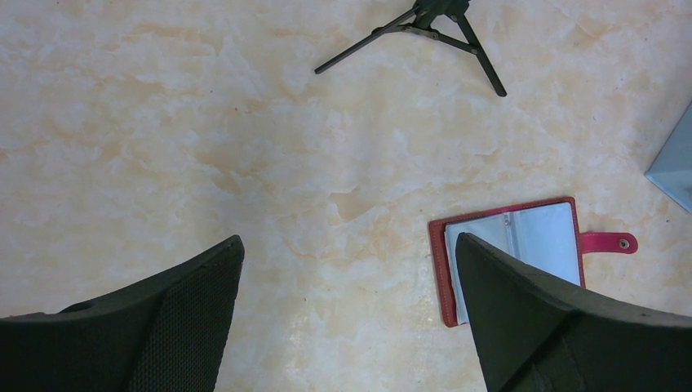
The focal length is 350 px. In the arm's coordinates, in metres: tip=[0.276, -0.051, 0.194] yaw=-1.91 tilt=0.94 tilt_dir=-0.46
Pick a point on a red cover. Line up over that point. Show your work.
Red cover: at (618, 242)
Spot straight below the gripper: (319, 228)
Gap right in the picture ≈ 0.295 m
Gap up in the picture ≈ -0.015 m
Picture right, in the arm's axes = (cos(yaw), sin(yaw)) = (cos(-1.91), sin(-1.91)) = (-0.333, -0.943)
Picture up, in the arm's axes = (-sin(yaw), cos(yaw)) = (0.943, -0.333)
Move = gap right × picture right + gap up × picture up = 0.295 × (-0.333, -0.943) + (-0.015) × (0.943, -0.333) = (-0.112, -0.273) m
Goal = tip + move = (0.276, -0.051) + (-0.112, -0.273) = (0.164, -0.324) m
Distance to move = √((-0.112)² + (-0.273)²) = 0.295 m
Lined up to begin with (within 0.02 m)? 0.295 ≥ 0.02, so no
